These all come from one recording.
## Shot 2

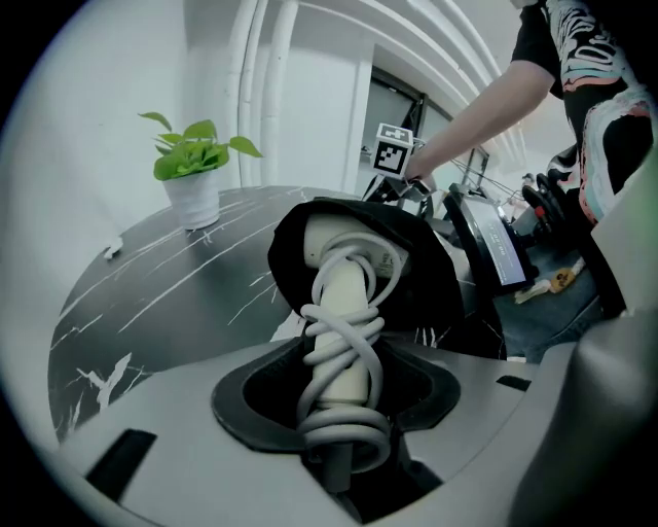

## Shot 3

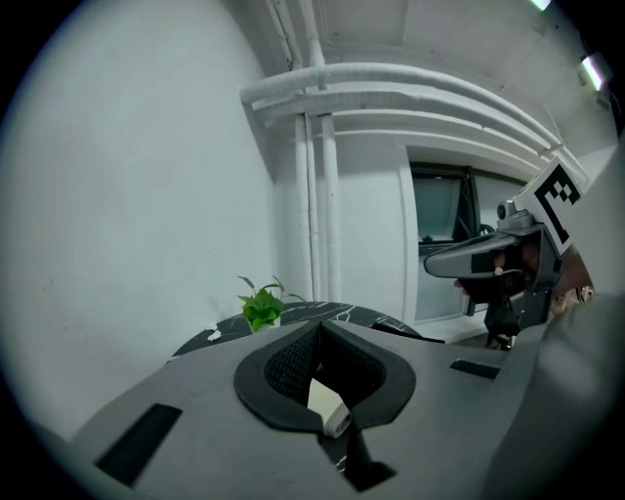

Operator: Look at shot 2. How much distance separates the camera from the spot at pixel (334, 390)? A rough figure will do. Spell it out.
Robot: eight centimetres
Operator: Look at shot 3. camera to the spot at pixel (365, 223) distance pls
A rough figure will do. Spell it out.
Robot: one hundred five centimetres
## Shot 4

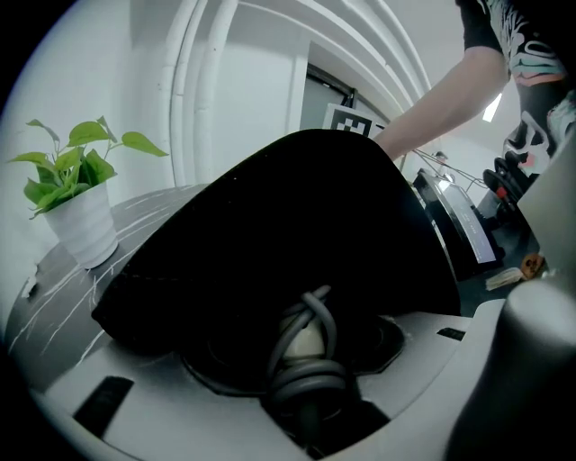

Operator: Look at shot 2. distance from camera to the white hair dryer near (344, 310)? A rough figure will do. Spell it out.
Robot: ten centimetres
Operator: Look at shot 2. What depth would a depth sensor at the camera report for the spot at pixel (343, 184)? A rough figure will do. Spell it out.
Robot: one hundred eleven centimetres
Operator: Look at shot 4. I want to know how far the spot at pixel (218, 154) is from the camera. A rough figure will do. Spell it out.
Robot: sixty-six centimetres
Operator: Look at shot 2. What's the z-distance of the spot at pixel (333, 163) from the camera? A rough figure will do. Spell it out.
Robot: ninety-eight centimetres
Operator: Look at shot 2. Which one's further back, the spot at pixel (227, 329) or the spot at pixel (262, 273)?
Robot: the spot at pixel (262, 273)
